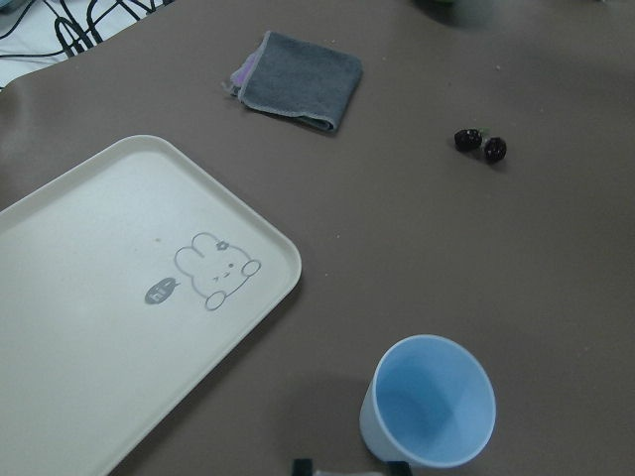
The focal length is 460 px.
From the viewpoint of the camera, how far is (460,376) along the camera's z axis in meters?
0.309

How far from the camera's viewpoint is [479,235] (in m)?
0.456

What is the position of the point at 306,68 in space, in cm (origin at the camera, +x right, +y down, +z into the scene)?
(-1.4, -20.0, 53.7)

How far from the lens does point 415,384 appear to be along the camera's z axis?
1.125 feet

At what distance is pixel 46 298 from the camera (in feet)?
1.176

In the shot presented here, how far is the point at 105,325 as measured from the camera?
1.164 feet

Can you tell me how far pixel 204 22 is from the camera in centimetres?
56.9

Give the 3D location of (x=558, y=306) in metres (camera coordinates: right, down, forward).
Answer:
(0.221, 0.061, 0.425)

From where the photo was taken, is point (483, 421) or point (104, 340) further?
point (104, 340)

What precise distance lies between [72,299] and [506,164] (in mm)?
450

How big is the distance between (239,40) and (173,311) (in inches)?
14.09

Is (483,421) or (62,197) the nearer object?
(483,421)

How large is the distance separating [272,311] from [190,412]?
0.098 m

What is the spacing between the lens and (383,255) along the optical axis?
428mm

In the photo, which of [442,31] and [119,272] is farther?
[442,31]

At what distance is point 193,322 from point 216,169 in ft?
0.526

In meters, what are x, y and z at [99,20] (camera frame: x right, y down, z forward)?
(-0.293, -0.297, 0.618)

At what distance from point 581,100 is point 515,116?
0.113m

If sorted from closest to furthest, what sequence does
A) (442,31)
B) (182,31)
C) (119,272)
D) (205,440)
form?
(205,440) < (119,272) < (182,31) < (442,31)

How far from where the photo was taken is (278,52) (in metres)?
0.544

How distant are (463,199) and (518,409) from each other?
0.208 metres

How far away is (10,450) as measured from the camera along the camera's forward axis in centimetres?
30.2

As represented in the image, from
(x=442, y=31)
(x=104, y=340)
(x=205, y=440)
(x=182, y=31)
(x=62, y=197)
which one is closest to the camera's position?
(x=205, y=440)
